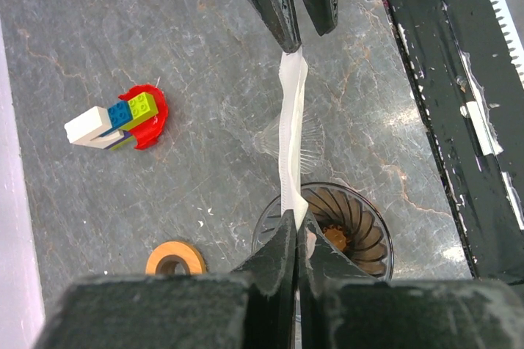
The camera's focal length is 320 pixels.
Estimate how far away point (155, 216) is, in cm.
51.3
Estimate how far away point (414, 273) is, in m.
0.406
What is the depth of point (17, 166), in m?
0.603
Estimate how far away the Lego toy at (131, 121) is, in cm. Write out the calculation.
Physical span ≈ 14.3 cm
Endpoints: (84, 145), (166, 104)
Apparent span = √((166 - 84)² + (145 - 104)²) = 92 px
Distance from the camera = focal length × physical span / apparent span = 320 × 14.3 / 92 = 49.7 cm
